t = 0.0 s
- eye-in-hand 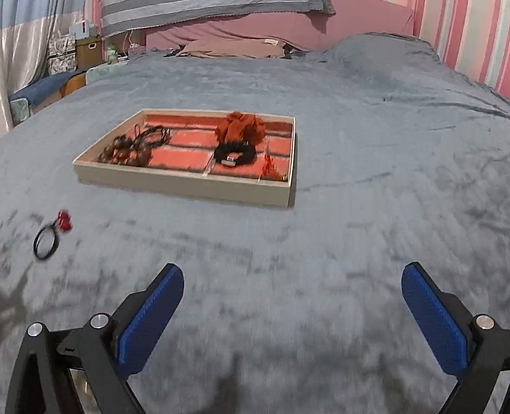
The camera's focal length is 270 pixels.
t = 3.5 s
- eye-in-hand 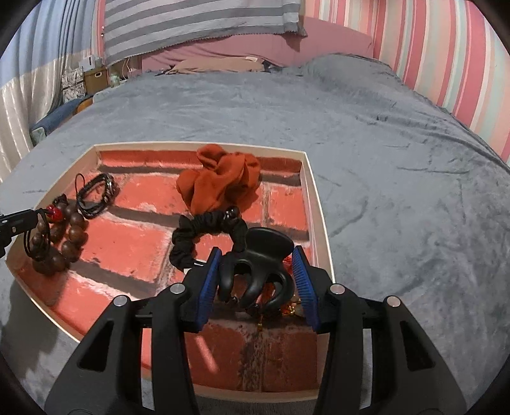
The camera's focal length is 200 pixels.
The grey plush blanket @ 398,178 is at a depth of 10.1 inches.
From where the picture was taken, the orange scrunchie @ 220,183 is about 6.4 inches away.
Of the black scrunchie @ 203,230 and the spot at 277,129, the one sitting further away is the spot at 277,129.
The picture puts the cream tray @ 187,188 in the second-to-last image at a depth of 12.8 inches.
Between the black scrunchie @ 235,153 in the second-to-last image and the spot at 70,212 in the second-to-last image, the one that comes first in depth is the spot at 70,212 in the second-to-last image.
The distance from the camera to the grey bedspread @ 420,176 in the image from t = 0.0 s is 14.0 inches.
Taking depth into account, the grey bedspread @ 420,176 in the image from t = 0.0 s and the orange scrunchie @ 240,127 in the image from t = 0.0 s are 11.8 inches apart.
